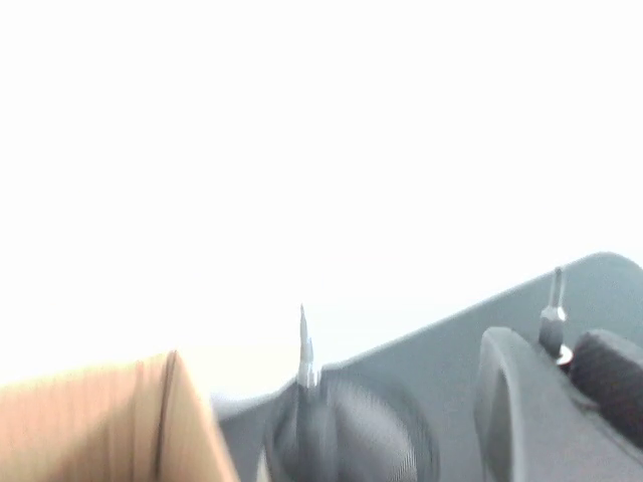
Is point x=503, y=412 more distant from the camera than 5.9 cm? Yes
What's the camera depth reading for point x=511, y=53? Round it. Close to 36 cm.
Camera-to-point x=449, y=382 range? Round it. That's 47 cm.
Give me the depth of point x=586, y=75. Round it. Roughly 41 cm from the viewpoint.
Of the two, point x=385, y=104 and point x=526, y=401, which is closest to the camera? It looks like point x=526, y=401 is nearer.
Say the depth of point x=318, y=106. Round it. I'd estimate 31 cm.
